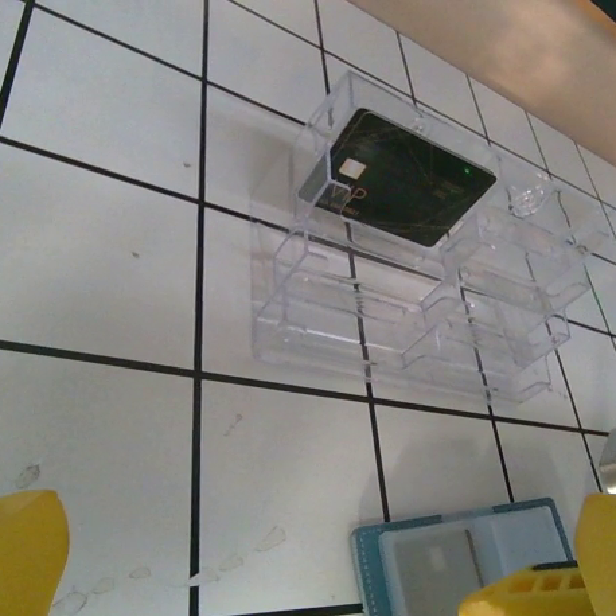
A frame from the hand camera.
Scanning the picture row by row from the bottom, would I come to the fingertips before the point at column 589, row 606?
No.

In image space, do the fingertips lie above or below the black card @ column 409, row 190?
In the image, the fingertips are below the black card @ column 409, row 190.

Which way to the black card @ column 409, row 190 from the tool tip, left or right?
The side of the gripper that the black card @ column 409, row 190 is on is the right.

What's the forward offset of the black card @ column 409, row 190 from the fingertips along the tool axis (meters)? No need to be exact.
Measured along the approach axis, the fingertips are short of the black card @ column 409, row 190 by 0.20 m.

